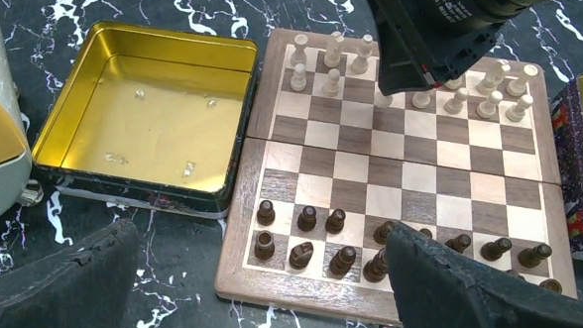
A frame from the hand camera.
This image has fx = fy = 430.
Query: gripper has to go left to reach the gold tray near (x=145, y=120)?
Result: yes
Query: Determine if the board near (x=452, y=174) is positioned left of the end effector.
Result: no
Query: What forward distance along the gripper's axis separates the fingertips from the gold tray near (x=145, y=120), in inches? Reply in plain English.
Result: Depth-wise, along the approach, the gold tray near (x=145, y=120) lies in front of the fingers by 9 inches.
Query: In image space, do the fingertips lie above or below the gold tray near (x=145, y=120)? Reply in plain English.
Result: The fingertips appear below the gold tray near (x=145, y=120) in the photo.
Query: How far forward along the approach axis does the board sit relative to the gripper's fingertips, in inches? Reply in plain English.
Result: The gripper's remaining advance to be level with the board is 7 inches.
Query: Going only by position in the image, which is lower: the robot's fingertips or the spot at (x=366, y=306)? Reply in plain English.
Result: The spot at (x=366, y=306) is lower in the image.
